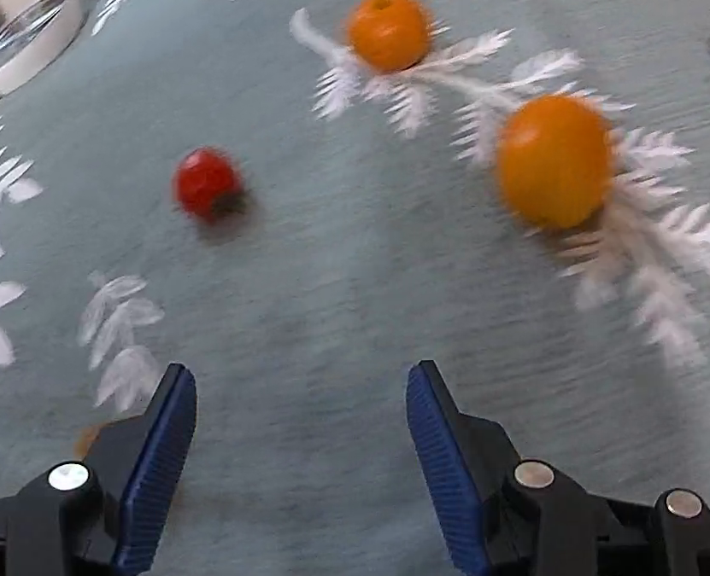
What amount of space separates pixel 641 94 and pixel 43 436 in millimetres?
272

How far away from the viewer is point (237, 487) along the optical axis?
0.473 feet

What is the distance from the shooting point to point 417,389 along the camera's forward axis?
4.53 inches

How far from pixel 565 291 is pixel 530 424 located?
42mm

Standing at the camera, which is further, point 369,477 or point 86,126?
point 86,126

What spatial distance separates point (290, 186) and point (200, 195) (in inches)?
1.43

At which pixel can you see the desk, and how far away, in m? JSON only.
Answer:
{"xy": [307, 293], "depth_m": 0.176}

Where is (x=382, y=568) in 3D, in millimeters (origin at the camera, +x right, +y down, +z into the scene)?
(8, 72, 120)

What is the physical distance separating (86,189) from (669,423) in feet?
0.924

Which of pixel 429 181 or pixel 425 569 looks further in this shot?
pixel 429 181

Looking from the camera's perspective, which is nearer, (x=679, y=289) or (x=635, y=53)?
(x=679, y=289)

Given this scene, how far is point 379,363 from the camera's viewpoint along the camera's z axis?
15.4 centimetres

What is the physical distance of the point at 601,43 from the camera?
200 mm

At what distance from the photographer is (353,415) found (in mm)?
148

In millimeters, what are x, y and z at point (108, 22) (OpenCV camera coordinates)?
(-226, -244, 402)

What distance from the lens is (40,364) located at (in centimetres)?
19.4

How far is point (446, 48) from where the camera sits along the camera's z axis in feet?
0.746

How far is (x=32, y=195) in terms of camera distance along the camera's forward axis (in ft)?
0.894

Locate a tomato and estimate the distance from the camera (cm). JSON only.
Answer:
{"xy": [206, 182], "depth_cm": 19.6}
